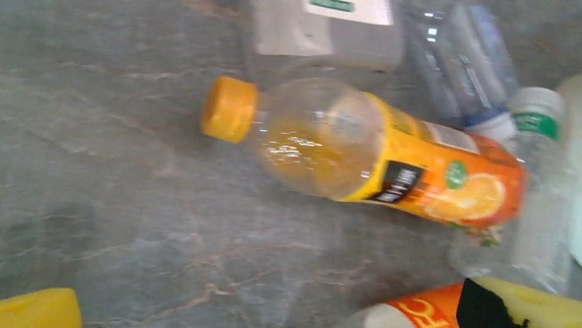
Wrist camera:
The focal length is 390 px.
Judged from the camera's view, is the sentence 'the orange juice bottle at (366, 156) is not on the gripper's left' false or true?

true

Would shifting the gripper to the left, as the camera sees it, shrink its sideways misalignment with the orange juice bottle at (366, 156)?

no

